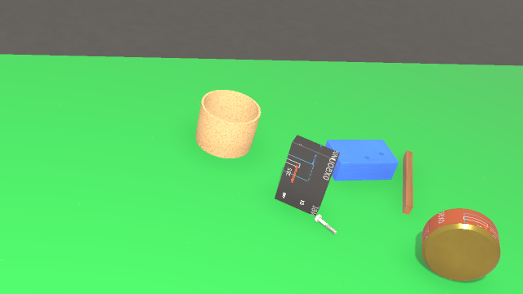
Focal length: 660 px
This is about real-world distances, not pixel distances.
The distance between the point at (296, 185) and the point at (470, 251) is 0.21 m.
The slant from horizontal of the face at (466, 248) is 90 degrees.
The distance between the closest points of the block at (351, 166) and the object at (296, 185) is 0.07 m.
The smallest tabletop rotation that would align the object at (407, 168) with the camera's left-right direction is 79 degrees.
